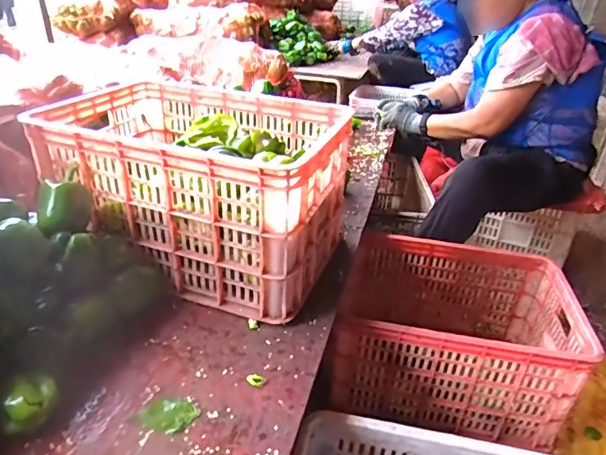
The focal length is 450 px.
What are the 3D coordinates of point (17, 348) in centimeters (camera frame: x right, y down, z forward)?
(-38.5, 16.3, 61.4)

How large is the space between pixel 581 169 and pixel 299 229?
0.981 metres

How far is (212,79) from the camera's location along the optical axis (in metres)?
1.621

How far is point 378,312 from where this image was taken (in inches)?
48.68

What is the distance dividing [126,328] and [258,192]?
30.6 centimetres

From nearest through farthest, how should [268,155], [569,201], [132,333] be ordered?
[132,333], [268,155], [569,201]

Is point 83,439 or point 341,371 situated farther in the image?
point 341,371

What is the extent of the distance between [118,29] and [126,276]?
2.128 meters

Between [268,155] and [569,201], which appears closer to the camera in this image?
[268,155]

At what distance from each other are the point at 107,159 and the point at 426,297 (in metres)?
0.855

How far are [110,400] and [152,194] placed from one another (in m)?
0.306

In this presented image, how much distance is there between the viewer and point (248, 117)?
950mm

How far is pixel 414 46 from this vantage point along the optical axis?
8.260 feet

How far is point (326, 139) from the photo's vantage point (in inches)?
29.25

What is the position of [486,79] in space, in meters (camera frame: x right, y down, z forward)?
(0.529, -0.425, 1.305)

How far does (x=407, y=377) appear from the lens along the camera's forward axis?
92.4 centimetres

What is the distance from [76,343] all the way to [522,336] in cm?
102.0

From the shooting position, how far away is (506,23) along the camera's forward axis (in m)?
1.385

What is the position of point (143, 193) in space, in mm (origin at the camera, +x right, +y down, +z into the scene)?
(-256, -54, 729)

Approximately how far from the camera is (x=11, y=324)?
0.612m

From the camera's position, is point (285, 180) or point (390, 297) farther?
point (390, 297)

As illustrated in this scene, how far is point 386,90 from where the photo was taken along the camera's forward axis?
2.441m

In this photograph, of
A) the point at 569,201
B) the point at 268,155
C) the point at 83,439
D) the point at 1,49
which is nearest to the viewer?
the point at 83,439
